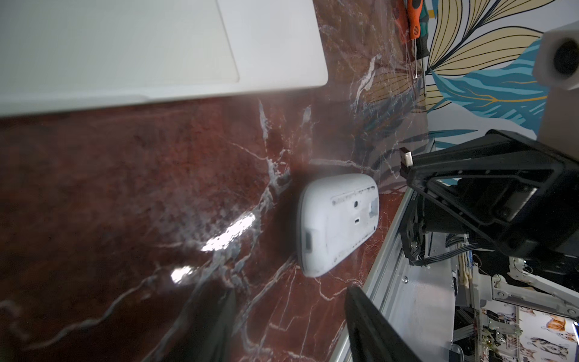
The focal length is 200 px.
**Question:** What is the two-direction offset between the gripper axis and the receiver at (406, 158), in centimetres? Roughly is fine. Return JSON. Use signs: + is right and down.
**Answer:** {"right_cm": 9, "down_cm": -3}

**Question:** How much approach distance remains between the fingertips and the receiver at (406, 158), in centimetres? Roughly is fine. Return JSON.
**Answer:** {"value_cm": 9}

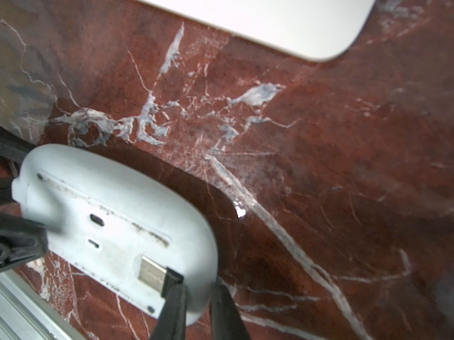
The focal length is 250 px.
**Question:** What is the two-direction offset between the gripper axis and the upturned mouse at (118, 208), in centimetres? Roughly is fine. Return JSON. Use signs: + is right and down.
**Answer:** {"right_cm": -3, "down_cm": -2}

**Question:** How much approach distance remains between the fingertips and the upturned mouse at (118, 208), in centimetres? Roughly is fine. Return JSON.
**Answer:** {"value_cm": 2}

